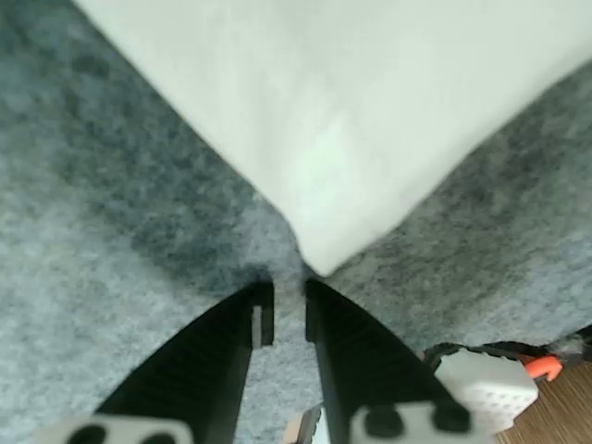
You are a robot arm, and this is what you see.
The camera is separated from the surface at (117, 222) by 10 cm.
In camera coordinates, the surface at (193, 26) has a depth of 7 cm.
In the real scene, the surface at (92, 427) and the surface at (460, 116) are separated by 10 cm, point to point.
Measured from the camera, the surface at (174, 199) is 10 cm away.
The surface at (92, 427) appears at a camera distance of 7 cm.
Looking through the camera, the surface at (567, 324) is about 20 cm away.
